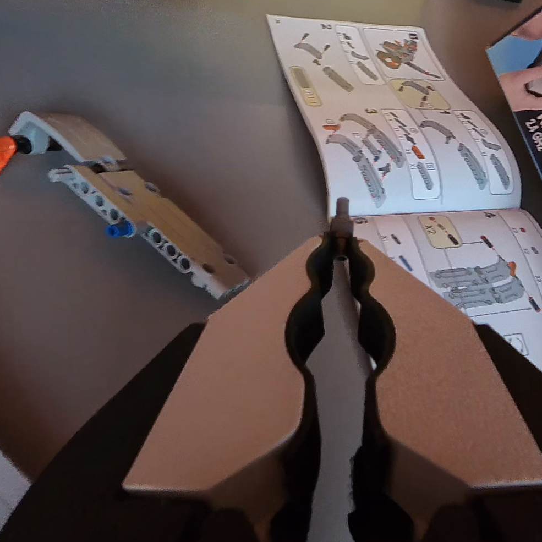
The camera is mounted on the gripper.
The camera depth at point x=392, y=521 is 160 millimetres.
Between point x=169, y=374 and point x=306, y=256, the one more in the foreground is point x=169, y=374.
Of point x=266, y=186 and point x=182, y=262, the camera is farther from point x=266, y=186.
